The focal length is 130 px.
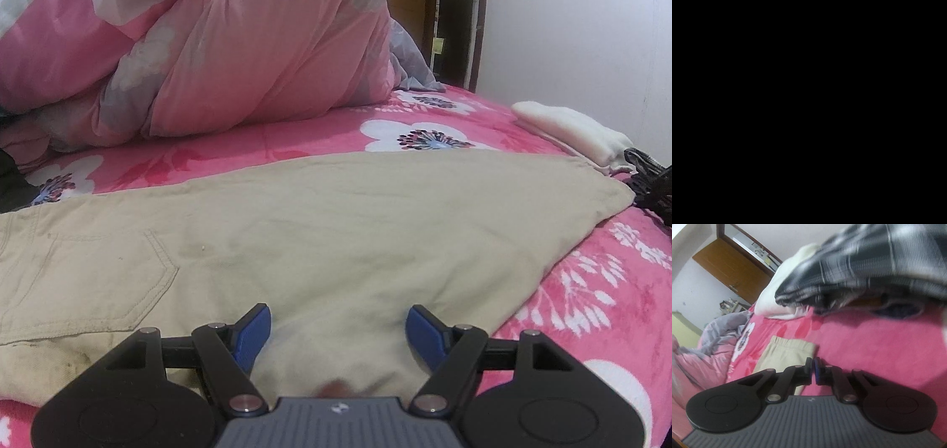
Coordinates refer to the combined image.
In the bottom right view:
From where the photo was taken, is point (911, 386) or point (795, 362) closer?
point (911, 386)

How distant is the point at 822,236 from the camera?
98.0 cm

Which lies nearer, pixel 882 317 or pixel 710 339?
pixel 882 317

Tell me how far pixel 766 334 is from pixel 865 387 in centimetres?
34.1

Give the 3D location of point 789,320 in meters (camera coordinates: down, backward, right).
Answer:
(-0.025, -0.302, -0.053)

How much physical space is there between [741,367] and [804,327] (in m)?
0.316

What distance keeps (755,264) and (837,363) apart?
272.0 cm

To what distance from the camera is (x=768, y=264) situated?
8.245ft

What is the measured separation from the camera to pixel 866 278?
0.078 metres

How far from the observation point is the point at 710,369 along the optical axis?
44.4 centimetres

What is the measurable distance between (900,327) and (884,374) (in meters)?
0.046

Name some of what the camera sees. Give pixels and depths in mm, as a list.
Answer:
- wooden door (731,267): 1798 mm
- dark plaid garment (861,267): 75 mm

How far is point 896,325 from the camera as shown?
10.3 centimetres

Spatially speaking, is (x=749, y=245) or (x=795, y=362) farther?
(x=749, y=245)

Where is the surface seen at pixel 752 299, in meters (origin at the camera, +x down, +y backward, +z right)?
(-0.538, -2.022, -1.027)

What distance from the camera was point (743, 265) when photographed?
1967 mm

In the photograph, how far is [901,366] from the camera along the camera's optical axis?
8.3 cm

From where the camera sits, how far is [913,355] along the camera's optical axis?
0.257ft
